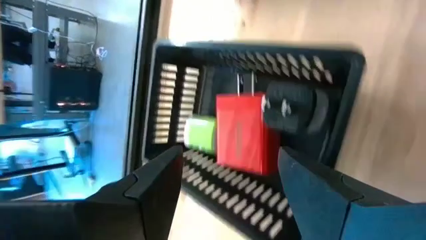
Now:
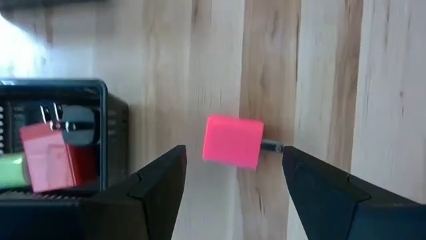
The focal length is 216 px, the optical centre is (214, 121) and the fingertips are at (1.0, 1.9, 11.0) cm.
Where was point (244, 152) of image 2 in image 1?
out of view
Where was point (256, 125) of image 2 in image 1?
out of view
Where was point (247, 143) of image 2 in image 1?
out of view
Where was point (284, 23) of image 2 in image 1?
out of view
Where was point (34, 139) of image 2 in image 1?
[228, 109]
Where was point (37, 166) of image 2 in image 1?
[225, 138]
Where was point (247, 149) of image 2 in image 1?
out of view
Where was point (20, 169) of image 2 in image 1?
[209, 136]
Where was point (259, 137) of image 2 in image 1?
out of view
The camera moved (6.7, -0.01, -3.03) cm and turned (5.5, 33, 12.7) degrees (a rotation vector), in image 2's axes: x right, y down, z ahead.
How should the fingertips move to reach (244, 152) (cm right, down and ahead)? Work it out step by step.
Same point in image 1: out of view, so can't triangulate
Depth ≈ 14.7 cm
Right of the camera = (x - centre x) * depth / focal length = (244 - 214) * 14.7 / 216 = 2.0 cm
Down from the camera = (y - centre y) * depth / focal length = (152 - 121) * 14.7 / 216 = 2.1 cm
From the fingertips = (right, down, depth) - fingertips = (2.0, 2.1, 14.7) - (1.0, 1.9, 11.0) = (1.0, 0.2, 3.7) cm
Would the fingertips close on that exact spot? no
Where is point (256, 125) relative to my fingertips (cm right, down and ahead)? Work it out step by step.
Same point in image 1: out of view, so can't triangulate
Depth ≈ 14.7 cm
Right of the camera = (x - centre x) * depth / focal length = (256 - 214) * 14.7 / 216 = 2.9 cm
Down from the camera = (y - centre y) * depth / focal length = (125 - 121) * 14.7 / 216 = 0.3 cm
From the fingertips = (right, down, depth) - fingertips = (2.9, 0.3, 14.7) - (1.0, 1.9, 11.0) = (1.9, -1.6, 3.7) cm
Would the fingertips close on that exact spot? no
